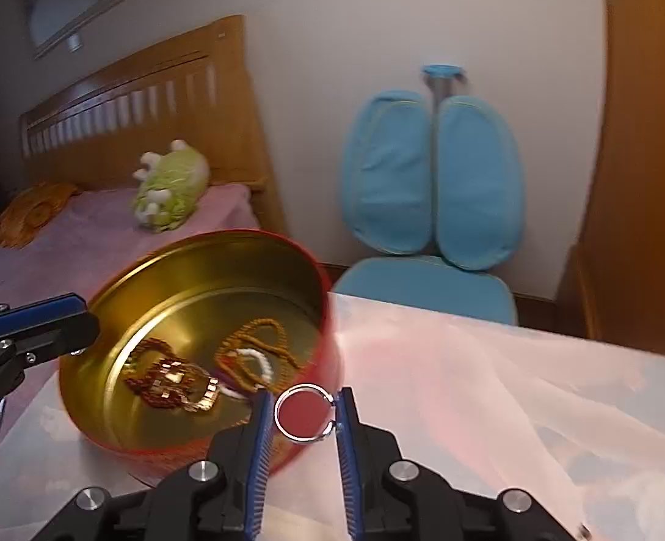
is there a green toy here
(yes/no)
yes
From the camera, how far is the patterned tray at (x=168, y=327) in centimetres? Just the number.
patterned tray not visible
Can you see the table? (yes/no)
yes
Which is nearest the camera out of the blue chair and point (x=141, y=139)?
blue chair
